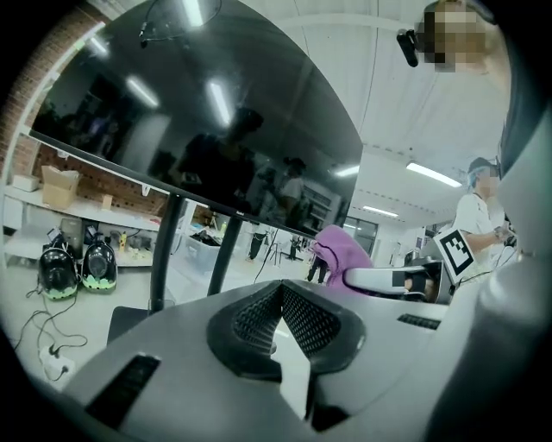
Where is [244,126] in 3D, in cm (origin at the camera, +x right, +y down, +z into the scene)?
(-8.0, -21.3, 26.7)

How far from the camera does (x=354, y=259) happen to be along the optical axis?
6.34 inches

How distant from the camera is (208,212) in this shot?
8.105 ft

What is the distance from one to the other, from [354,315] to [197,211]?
272.2 centimetres

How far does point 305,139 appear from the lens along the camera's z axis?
387 mm

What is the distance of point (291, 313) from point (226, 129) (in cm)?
33.7

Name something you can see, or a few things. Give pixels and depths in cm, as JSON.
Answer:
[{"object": "posts", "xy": [164, 250], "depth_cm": 28.4}, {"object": "cloth", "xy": [341, 252], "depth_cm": 16.3}]

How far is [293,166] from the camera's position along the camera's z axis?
0.378 meters

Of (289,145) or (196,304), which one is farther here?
(289,145)

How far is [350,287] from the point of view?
0.144 m

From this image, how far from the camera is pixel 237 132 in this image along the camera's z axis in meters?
0.262

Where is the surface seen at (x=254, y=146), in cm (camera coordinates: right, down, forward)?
(-5.7, -17.2, 29.4)

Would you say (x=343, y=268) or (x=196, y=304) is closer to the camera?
(x=196, y=304)

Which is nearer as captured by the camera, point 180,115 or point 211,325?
point 211,325

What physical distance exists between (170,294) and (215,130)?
155.4 cm

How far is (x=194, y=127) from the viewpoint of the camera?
0.677 feet

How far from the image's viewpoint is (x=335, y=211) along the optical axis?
0.572 m

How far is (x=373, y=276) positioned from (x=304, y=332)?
12.1 centimetres
